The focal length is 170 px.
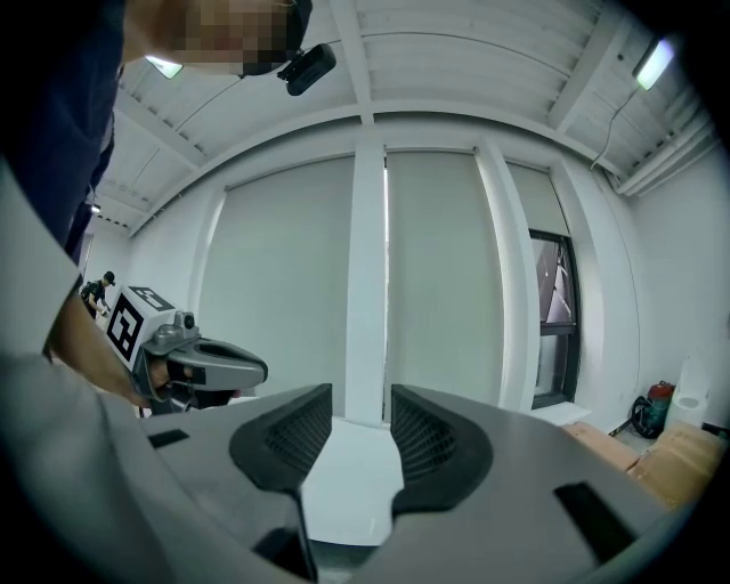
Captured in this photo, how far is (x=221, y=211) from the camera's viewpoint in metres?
1.361

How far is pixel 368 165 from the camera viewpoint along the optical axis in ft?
3.365

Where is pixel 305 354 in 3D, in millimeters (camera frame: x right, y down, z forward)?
(-386, 378, 1039)

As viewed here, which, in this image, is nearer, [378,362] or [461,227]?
[378,362]

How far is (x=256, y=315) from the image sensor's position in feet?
3.710

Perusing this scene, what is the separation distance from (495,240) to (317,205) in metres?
1.280

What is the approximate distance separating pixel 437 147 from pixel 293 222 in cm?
129.3

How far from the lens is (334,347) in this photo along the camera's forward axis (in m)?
1.017

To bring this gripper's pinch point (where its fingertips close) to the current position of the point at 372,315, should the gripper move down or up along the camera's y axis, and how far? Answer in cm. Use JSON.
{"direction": "down", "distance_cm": 5.4}

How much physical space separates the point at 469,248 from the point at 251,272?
5.146 feet

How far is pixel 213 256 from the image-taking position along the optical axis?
4.236 feet

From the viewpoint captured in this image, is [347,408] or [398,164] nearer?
[347,408]

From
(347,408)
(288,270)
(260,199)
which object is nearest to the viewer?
(347,408)

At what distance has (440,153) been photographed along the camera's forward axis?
1102mm

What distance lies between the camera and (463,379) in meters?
0.919

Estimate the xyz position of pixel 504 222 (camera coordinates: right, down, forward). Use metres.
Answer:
(0.894, -0.464, 0.883)

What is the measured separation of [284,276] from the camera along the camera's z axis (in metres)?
1.130

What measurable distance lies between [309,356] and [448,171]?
166.1cm

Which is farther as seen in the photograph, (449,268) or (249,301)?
(249,301)

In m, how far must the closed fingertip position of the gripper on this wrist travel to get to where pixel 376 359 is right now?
0.818

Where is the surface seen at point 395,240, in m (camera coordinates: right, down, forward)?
(0.192, -0.356, 1.074)

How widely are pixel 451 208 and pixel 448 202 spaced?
0.048 metres

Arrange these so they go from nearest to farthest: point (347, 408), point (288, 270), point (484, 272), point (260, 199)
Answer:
point (347, 408) < point (484, 272) < point (288, 270) < point (260, 199)

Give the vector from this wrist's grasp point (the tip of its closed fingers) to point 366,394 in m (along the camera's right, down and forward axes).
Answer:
(0.013, 0.477, 0.744)

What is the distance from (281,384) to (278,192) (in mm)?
1520

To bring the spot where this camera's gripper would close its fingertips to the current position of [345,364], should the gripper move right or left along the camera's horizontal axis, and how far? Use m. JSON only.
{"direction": "left", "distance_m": 0.117}

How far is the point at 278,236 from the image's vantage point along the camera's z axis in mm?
1185
